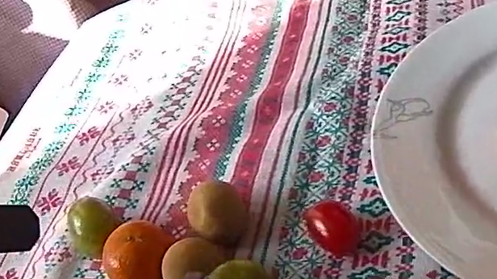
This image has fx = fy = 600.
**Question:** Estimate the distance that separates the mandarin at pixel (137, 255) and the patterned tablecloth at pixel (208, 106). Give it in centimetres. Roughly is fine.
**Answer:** It comes to 13 centimetres.

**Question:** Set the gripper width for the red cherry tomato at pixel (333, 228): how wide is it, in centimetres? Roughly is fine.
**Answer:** Roughly 3 centimetres.

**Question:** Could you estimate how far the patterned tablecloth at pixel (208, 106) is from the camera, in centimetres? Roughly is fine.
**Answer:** 36 centimetres or so.

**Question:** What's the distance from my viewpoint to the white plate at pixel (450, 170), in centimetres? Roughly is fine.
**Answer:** About 25 centimetres from the camera.

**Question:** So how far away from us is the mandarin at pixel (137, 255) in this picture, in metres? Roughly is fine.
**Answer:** About 0.25 metres.

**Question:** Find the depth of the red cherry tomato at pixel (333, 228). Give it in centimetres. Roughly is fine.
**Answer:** Roughly 24 centimetres from the viewpoint.

